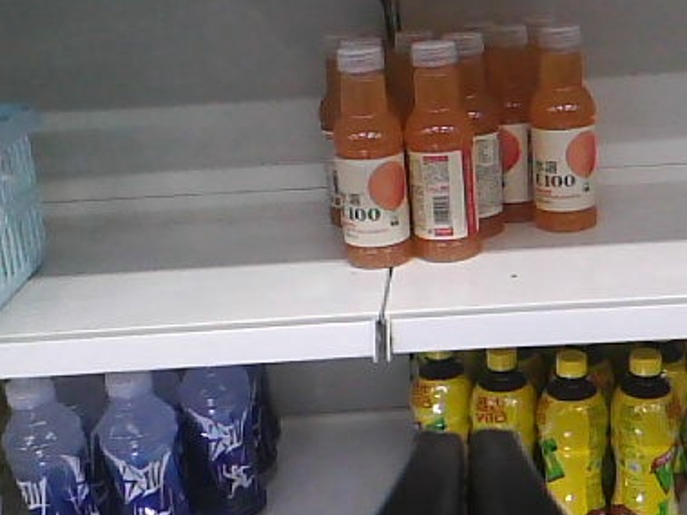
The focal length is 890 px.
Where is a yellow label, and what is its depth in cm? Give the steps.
Position in the image: (437, 399)
Endpoints: (412, 406), (468, 406)
Size in the image = 468 - 412 = 56 px
Physical size ≈ 5.8 cm
Distance = focal length * physical size / size in the image = 890 * 5.8 / 56 = 92.2 cm
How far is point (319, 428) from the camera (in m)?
1.14
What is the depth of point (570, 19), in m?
0.98
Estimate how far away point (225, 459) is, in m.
0.94
